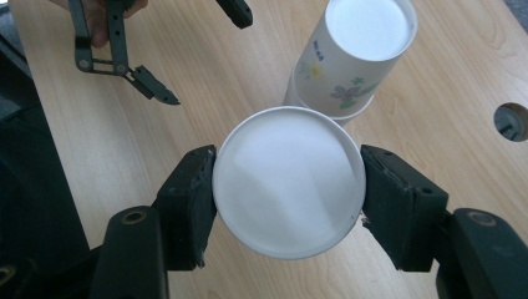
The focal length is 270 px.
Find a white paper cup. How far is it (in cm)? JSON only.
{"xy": [365, 29], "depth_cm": 15.8}
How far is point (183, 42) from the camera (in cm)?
34.4
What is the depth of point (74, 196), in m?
0.310
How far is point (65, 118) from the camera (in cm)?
32.6
